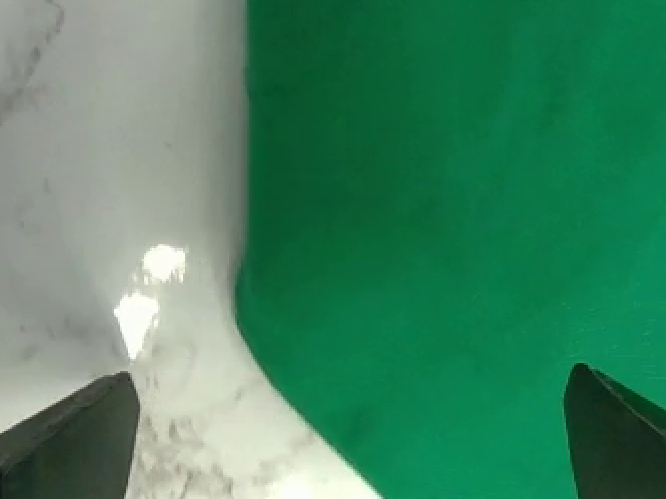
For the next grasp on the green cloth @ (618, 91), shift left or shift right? Right.
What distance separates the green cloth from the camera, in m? 0.165 m.
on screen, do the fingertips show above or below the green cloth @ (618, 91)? Below.
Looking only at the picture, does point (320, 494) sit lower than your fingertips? Yes.
